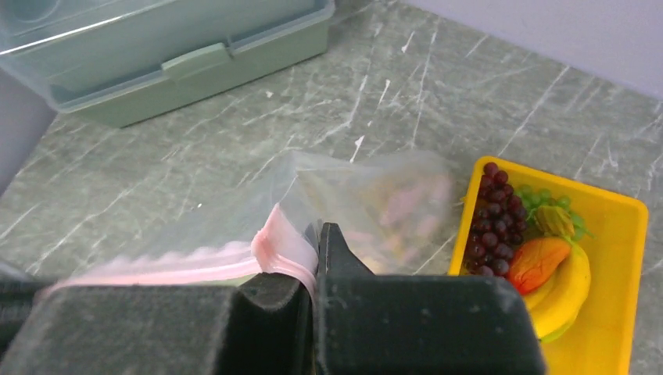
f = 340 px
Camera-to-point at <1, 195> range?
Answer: 22.2 inches from the camera.
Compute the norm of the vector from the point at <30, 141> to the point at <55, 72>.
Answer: Around 9.6 inches, point to point.
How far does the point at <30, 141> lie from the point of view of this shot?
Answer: The point at <30, 141> sits about 22.8 inches away.
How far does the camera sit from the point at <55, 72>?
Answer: Approximately 16.7 inches.
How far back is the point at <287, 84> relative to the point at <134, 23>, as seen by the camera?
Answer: My estimate is 7.4 inches.
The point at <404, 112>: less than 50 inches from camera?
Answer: Yes.
